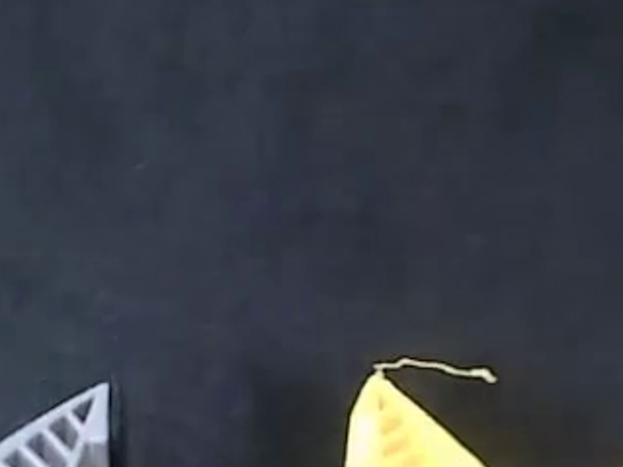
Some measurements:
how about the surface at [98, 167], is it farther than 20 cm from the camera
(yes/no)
No.
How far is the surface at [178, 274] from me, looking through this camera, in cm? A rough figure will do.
15
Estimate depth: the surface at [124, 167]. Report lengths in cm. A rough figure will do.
16
